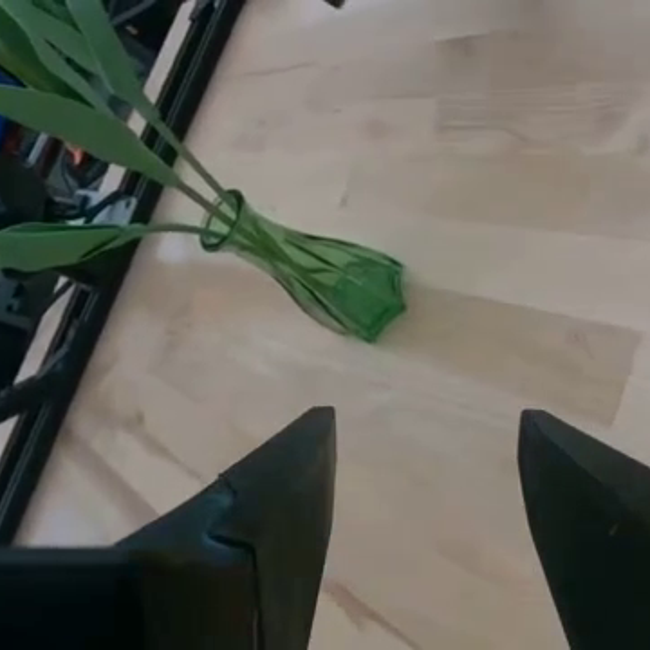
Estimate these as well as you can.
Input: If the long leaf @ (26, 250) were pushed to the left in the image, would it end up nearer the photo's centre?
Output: No
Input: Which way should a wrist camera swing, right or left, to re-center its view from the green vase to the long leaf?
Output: Left
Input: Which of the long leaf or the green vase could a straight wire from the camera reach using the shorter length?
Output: The long leaf
